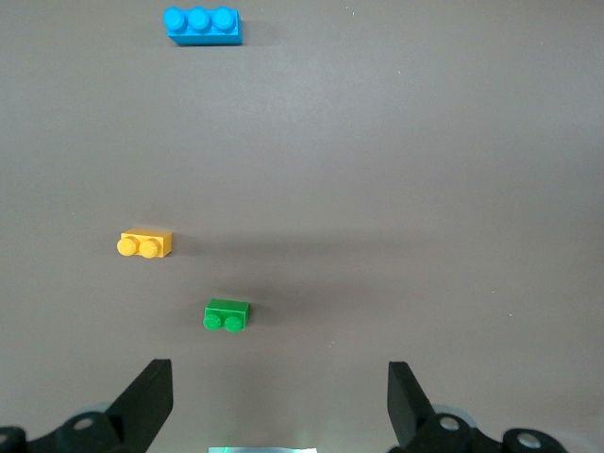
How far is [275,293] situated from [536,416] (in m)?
0.518

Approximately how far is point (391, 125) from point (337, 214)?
155 millimetres

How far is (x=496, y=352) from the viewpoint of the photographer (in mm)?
620

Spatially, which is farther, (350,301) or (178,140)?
(350,301)

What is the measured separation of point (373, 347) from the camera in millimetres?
616

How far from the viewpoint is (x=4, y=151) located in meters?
0.541

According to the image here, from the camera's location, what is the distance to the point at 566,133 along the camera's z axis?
545 millimetres

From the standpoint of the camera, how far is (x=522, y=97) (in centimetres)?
53.4

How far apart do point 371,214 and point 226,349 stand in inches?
12.93

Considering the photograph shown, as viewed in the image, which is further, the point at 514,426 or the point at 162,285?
the point at 514,426

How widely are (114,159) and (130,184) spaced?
0.043m

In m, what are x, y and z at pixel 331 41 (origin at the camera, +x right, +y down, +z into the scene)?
(0.038, -0.267, 0.516)

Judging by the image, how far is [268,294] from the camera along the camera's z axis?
0.595 meters

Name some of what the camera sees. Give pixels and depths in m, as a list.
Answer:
- yellow block (146, 243): 0.527 m
- green two-stud brick (226, 315): 0.563 m
- blue three-stud brick (203, 25): 0.463 m

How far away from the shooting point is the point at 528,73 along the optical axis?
52.7 cm

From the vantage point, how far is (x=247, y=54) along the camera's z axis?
519mm

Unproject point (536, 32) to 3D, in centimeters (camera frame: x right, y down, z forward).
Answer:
(32.9, -28.1, 51.5)
